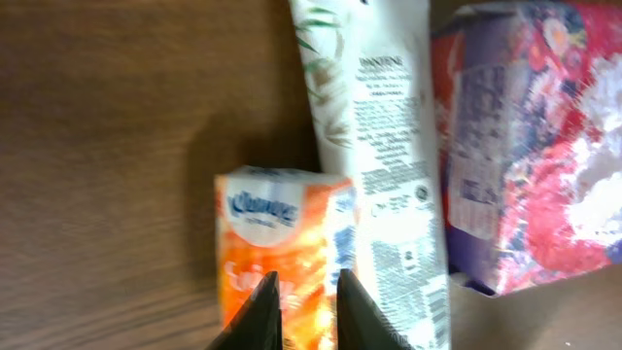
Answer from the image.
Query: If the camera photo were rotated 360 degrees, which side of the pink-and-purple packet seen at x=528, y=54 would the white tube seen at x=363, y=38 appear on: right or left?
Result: Left
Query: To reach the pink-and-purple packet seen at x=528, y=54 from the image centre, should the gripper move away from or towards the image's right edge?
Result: Towards
